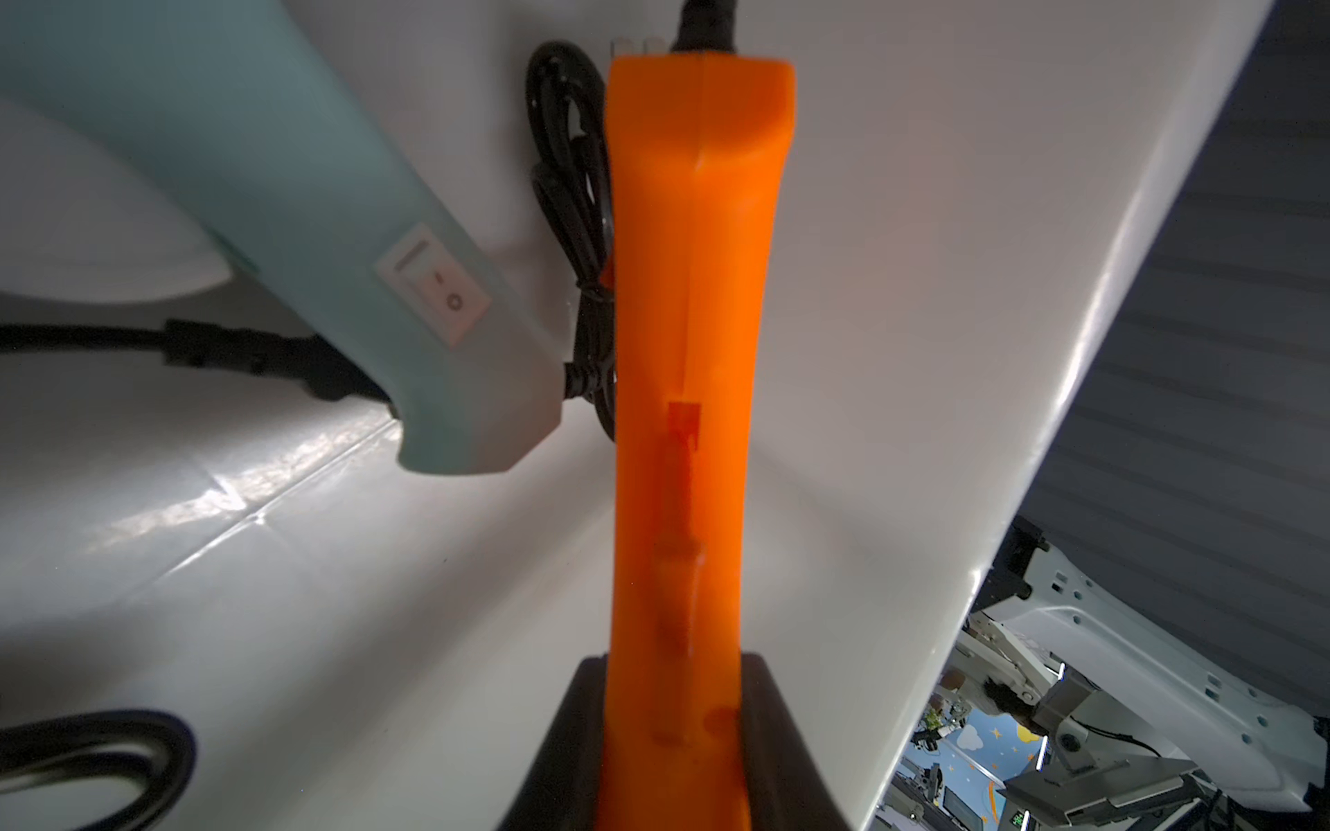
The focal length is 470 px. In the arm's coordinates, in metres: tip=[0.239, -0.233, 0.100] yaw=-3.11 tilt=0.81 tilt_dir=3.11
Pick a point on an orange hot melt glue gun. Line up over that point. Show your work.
Orange hot melt glue gun: pixel (672, 746)
Spot straight below the gripper: (472, 494)
Gap right in the picture: about -0.015 m (measured in the arm's xy plane; from this camera angle, the point appears right of the landing spot)
Gap up in the picture: about 0.021 m (measured in the arm's xy plane; from this camera angle, the point appears below the landing spot)
Picture right, in the arm's axes = (cos(yaw), sin(yaw)) = (cos(-3.11), sin(-3.11)) = (-1.000, -0.032)
Picture up, in the arm's axes = (-sin(yaw), cos(yaw)) = (0.032, -1.000)
Move = gap right * picture right + gap up * picture up = -0.015 * (-1.000, -0.032) + 0.021 * (0.032, -1.000) = (0.016, -0.021) m
New position = tip + move = (0.239, -0.233) + (0.016, -0.021) = (0.255, -0.254) m
Distance to move = sqrt(0.016^2 + (-0.021)^2) = 0.026 m
Lined up already (within 0.02 m)? 0.026 >= 0.02, so no
